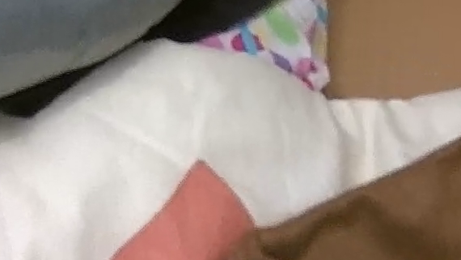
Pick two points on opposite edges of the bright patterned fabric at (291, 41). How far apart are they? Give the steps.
Physical size ≈ 4.8 cm
Edge pixels: (267, 8), (325, 87)
Size in pixels = sqrt((325 - 267)^2 + (87 - 8)^2) = 98 px
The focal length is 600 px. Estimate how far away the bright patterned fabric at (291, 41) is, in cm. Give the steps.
Distance = focal length * physical size / size in pixels = 600 * 4.8 / 98 = 29.4 cm
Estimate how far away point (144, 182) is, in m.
0.199
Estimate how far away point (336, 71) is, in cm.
32.6
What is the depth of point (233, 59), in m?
0.234
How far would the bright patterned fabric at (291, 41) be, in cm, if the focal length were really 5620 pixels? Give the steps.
Distance = focal length * physical size / size in pixels = 5620 * 4.8 / 98 = 275.3 cm
